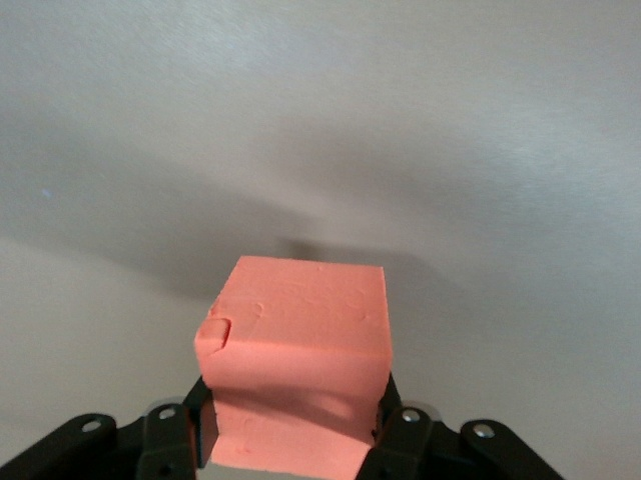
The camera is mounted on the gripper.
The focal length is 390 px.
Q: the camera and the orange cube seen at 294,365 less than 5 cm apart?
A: no
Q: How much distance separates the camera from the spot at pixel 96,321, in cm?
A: 24.2 cm from the camera.
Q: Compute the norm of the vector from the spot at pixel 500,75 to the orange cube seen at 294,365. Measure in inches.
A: roughly 6.7 in
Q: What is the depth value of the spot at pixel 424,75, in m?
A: Its depth is about 0.190 m.
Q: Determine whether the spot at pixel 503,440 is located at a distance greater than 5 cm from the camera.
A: yes
